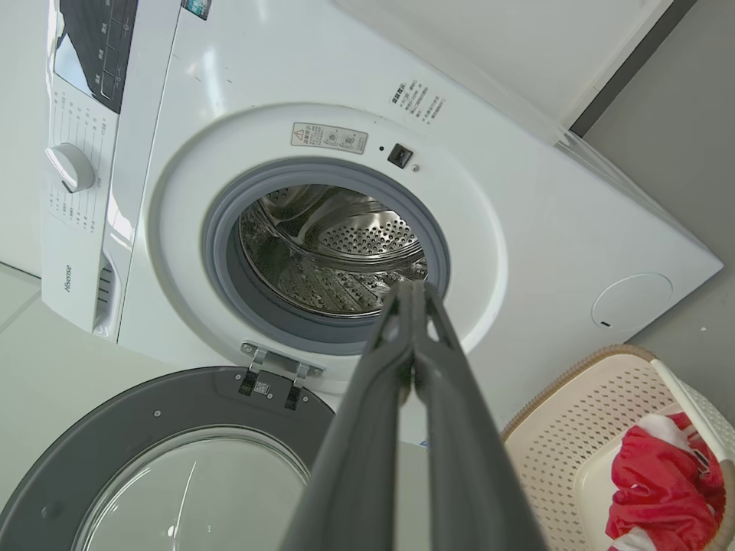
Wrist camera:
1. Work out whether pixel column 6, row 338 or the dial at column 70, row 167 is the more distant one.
Pixel column 6, row 338
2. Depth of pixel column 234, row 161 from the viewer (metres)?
0.449 m
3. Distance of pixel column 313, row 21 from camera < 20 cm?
No
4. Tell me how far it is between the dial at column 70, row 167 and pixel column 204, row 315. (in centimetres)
26.4 cm
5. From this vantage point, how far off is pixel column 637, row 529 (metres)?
0.366 m
